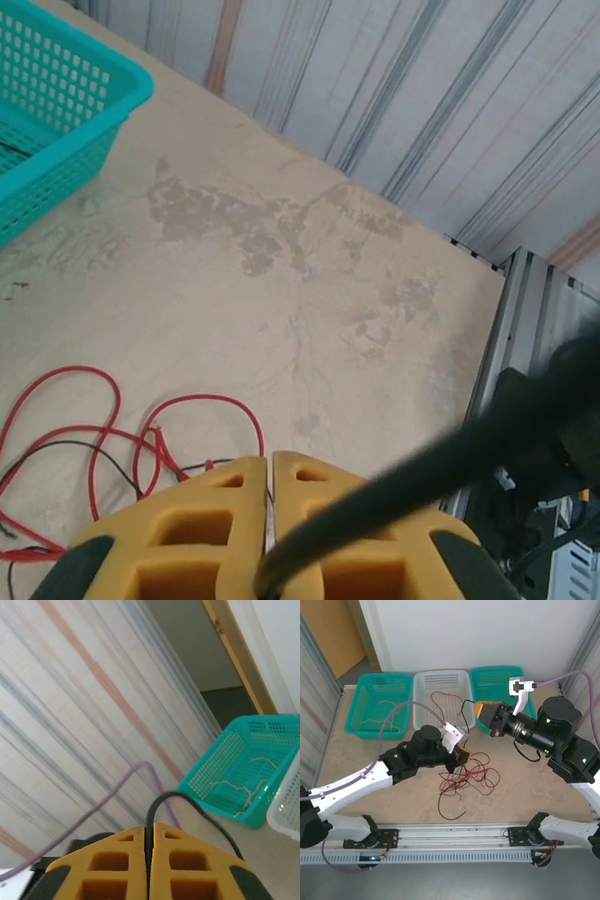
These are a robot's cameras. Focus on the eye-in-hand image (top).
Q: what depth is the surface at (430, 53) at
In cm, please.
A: 55.1
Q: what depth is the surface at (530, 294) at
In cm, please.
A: 59.6
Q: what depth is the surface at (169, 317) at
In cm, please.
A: 40.3
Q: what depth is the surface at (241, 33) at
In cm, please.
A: 62.6
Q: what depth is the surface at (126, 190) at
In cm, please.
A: 46.7
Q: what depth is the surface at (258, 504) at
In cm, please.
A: 7.1
